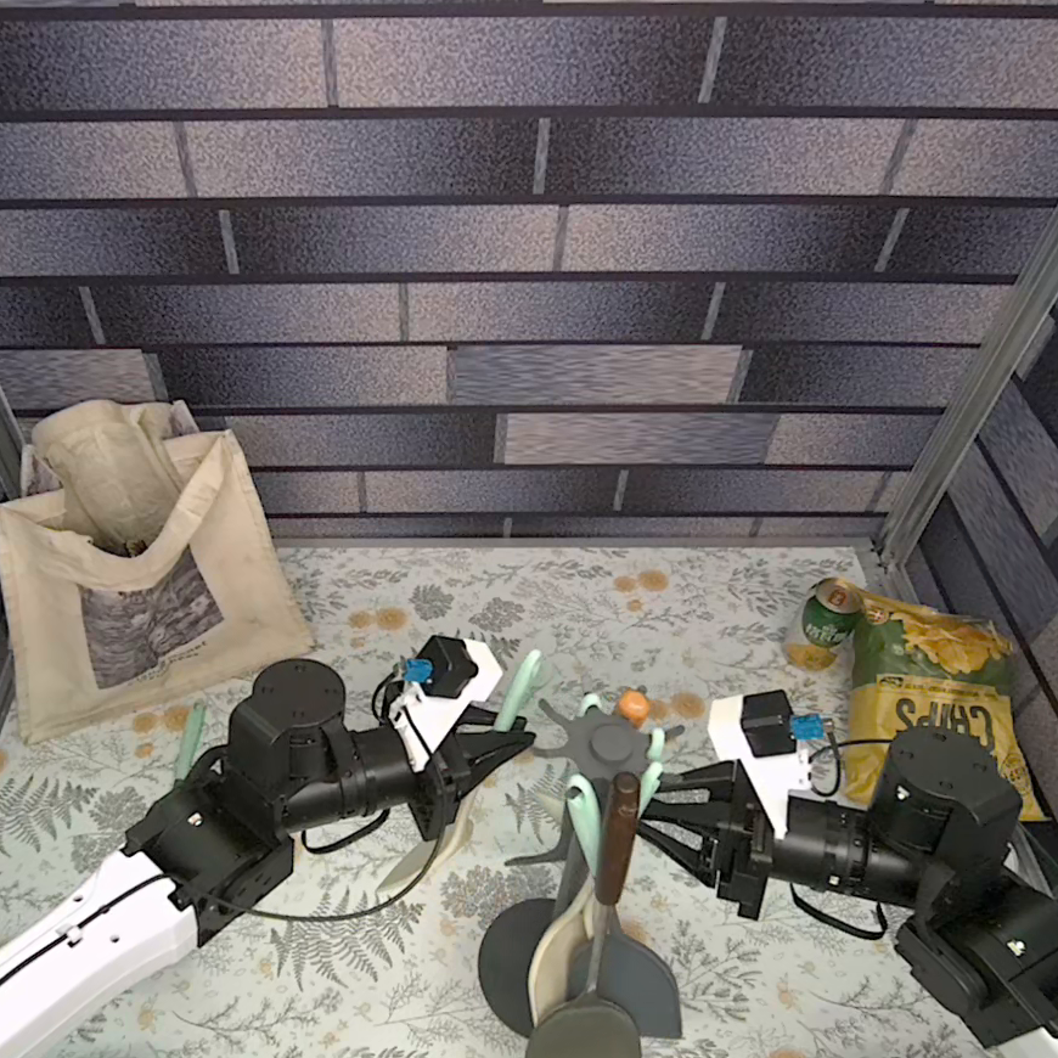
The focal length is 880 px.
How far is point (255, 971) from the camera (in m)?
0.87
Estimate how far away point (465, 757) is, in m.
0.60
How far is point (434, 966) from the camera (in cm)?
87.2
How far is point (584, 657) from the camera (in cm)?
111.8
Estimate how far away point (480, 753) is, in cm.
61.2
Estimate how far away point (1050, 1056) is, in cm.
47.1
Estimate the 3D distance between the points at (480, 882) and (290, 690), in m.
0.47
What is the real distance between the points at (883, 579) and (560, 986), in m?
0.81
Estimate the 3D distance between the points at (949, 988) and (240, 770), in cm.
43.2
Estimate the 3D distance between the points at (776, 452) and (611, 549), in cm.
24.8
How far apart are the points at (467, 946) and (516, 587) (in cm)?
48.7
